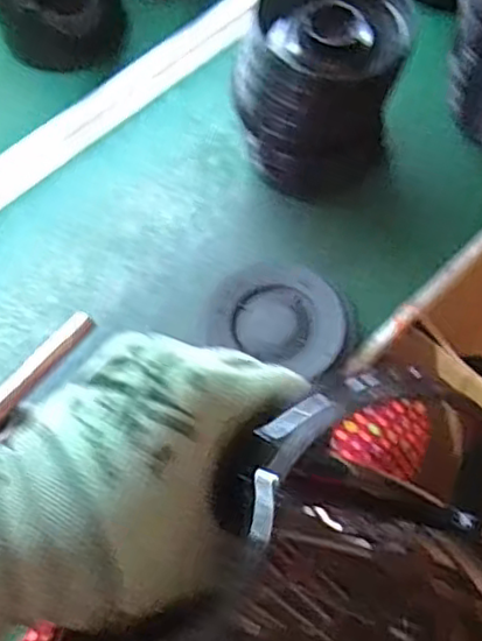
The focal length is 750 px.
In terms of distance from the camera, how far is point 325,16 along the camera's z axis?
1.875 ft

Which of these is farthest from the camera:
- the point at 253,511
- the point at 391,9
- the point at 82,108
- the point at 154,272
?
the point at 82,108

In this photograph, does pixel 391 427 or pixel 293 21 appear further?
pixel 293 21

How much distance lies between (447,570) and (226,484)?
180 mm

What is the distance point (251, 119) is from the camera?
62.1 cm

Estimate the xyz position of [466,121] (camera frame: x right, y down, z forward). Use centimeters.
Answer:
(21.5, -19.0, 70.7)

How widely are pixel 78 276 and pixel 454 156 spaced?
0.365m

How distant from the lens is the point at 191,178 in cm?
69.3

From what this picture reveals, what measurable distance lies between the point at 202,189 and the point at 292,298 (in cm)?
14.8

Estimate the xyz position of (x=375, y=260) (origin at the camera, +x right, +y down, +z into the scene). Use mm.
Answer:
(122, -55, 678)

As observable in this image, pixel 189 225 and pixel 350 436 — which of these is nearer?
pixel 350 436

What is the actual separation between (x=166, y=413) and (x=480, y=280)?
843mm

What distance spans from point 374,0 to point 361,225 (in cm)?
20.0

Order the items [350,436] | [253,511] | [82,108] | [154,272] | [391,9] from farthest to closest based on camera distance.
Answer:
1. [82,108]
2. [154,272]
3. [391,9]
4. [350,436]
5. [253,511]

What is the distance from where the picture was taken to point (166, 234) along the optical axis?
0.669m

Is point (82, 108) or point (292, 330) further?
point (82, 108)

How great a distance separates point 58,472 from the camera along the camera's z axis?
0.776 feet

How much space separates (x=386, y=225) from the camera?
0.690m

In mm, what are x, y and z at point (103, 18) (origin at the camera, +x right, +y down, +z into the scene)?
(-141, -310, 773)

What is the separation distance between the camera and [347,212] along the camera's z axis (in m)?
0.693

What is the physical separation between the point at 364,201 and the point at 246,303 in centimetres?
16.9

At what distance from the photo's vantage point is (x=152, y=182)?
0.691 metres

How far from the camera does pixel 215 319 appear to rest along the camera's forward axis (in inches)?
23.75
